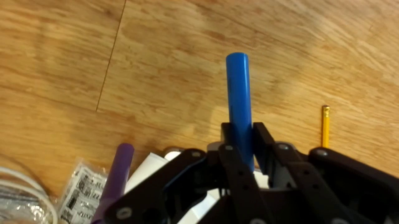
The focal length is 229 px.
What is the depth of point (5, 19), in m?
0.205
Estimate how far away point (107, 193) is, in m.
0.185
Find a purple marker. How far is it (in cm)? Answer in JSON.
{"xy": [117, 177], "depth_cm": 20.3}
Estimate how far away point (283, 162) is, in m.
0.111
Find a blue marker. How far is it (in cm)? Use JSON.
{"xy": [237, 84], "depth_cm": 16.9}
